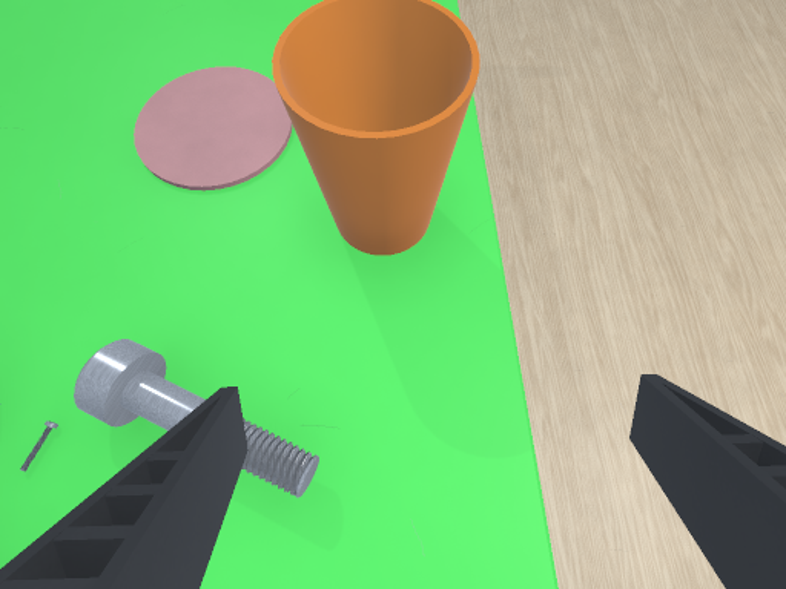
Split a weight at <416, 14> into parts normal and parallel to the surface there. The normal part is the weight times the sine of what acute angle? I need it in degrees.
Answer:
About 7 deg.
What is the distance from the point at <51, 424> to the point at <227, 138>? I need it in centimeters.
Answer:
About 19.0 centimeters.
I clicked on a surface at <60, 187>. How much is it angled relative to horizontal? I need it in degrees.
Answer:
About 0 deg.
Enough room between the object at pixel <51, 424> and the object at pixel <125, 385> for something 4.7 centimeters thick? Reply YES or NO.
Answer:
NO.
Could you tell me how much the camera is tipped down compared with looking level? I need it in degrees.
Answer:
About 66 deg.
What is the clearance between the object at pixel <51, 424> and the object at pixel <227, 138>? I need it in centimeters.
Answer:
About 14.8 centimeters.
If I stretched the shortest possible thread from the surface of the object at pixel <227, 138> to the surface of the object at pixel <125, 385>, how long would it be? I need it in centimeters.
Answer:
About 10.6 centimeters.
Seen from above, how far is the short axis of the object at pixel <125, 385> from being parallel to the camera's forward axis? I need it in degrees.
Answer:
About 25 deg.
